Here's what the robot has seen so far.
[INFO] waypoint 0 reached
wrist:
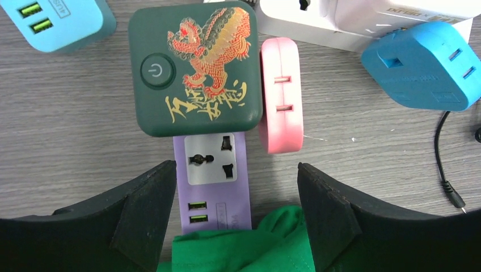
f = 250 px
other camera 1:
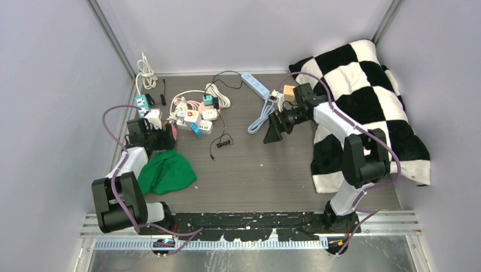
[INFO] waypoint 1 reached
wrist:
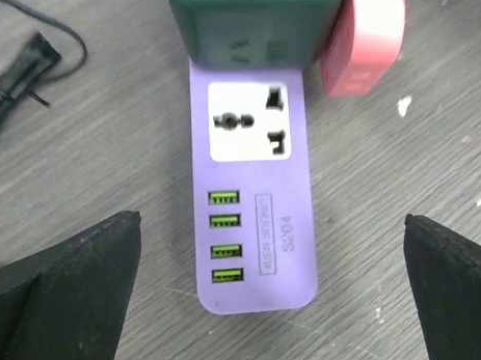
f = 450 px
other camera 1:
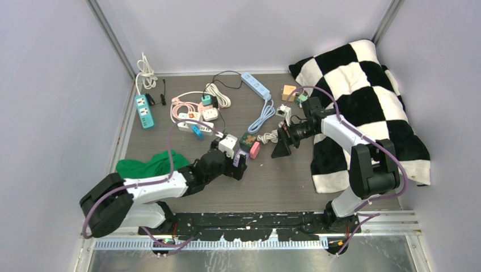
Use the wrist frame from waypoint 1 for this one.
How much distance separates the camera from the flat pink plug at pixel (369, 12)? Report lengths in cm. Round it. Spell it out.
Fourteen centimetres

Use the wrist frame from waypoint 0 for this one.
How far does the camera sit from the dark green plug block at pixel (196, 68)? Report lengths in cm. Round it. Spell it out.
Ten centimetres

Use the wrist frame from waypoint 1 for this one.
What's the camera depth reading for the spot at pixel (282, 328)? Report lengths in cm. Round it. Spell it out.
Twenty-one centimetres

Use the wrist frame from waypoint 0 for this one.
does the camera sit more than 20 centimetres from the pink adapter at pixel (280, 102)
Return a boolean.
False

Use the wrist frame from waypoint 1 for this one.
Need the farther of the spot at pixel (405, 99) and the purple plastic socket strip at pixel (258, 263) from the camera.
The spot at pixel (405, 99)

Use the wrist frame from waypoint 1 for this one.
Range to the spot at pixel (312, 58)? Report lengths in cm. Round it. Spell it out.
Eighteen centimetres

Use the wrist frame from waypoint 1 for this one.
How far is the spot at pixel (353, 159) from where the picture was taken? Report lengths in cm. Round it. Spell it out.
Twenty-two centimetres

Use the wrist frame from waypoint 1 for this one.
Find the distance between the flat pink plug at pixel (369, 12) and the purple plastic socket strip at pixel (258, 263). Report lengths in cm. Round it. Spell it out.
Ten centimetres

